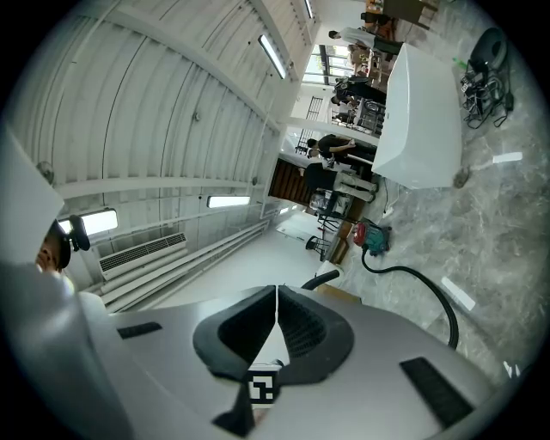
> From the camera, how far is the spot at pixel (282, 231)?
17.2 ft
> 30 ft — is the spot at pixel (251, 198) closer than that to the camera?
yes
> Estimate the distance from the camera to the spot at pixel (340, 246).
10.4 ft
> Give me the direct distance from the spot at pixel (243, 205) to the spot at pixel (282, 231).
8.0 ft
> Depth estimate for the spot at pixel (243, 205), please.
10.4 ft
